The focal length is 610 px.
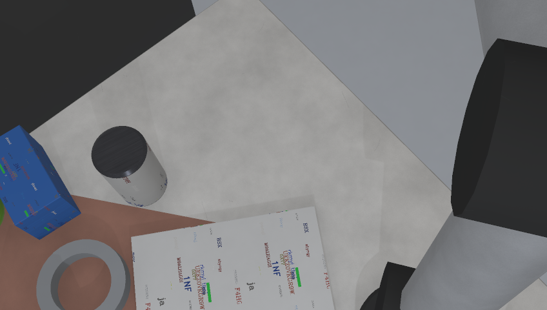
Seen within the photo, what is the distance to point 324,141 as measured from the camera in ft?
2.732

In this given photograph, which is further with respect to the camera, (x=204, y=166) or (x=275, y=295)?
(x=204, y=166)

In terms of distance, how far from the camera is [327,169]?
817mm

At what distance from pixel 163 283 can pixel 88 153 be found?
0.218 metres

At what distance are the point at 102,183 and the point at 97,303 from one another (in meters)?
0.159

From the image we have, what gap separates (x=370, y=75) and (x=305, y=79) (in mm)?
1022

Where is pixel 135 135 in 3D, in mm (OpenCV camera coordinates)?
(-163, -22, 714)

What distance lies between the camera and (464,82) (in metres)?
1.828

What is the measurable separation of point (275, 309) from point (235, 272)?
2.66 inches

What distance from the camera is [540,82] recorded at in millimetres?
254

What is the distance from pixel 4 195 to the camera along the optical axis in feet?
2.444

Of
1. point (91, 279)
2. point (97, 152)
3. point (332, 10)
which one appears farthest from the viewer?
point (332, 10)

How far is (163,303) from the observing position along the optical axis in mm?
751

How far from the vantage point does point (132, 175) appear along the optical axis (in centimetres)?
70.6

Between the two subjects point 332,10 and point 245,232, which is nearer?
point 245,232

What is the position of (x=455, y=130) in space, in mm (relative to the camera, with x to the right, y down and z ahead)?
(531, -71, 1772)

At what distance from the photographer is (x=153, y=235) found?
783mm

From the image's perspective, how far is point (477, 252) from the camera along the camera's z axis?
0.355m

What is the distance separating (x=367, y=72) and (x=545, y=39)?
5.179 ft

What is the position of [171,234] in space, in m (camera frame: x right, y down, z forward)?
(-0.132, 0.102, 0.783)

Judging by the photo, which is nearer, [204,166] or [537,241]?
[537,241]

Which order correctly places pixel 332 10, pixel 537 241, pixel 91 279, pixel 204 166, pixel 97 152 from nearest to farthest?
pixel 537 241, pixel 97 152, pixel 91 279, pixel 204 166, pixel 332 10

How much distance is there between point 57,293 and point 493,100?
2.161 feet
